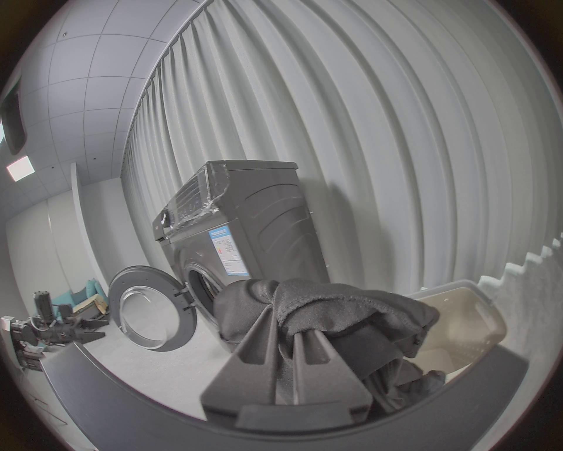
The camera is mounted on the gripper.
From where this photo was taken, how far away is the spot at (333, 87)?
~54.4 centimetres
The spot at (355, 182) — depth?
~62.5 centimetres
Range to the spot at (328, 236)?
~76.4 centimetres
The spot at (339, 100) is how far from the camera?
~56.1 centimetres
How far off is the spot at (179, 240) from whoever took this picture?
~42.6 centimetres
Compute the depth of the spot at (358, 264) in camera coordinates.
~72.4 centimetres
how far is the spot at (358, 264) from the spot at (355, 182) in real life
~41.2 centimetres
